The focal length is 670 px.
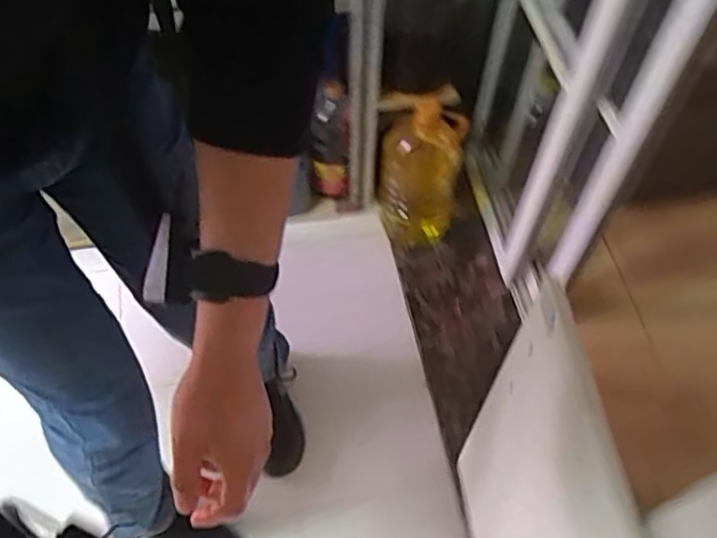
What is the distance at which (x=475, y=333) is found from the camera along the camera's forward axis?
4.566 feet

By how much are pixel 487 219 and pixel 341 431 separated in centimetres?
59.0

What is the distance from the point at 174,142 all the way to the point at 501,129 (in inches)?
35.05

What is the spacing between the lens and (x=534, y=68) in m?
1.31

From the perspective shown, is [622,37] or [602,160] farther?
[602,160]

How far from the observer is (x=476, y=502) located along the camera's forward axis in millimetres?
1008

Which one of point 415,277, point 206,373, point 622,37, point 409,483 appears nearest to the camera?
point 206,373

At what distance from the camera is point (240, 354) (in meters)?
0.48

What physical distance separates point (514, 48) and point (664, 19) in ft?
1.60

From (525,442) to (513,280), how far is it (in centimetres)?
71.7

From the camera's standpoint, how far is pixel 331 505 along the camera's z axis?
1261 millimetres

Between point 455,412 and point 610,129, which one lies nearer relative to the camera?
point 610,129

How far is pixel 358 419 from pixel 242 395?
892mm

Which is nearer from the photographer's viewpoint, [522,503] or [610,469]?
[610,469]

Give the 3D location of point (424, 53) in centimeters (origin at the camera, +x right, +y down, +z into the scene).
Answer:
(12.3, -39.0, 124.9)

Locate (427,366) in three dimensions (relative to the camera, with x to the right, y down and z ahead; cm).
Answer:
(14.3, 20.3, 135.8)

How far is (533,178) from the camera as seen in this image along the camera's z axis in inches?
50.44

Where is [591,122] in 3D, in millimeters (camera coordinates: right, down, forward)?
(376, -234, 1075)

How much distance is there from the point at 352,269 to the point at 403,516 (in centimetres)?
54.4

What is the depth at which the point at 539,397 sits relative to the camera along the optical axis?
2.239 feet

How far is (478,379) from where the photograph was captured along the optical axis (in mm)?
1330

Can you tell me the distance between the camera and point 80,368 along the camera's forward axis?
27.41 inches

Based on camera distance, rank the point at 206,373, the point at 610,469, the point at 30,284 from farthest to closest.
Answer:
1. the point at 30,284
2. the point at 610,469
3. the point at 206,373
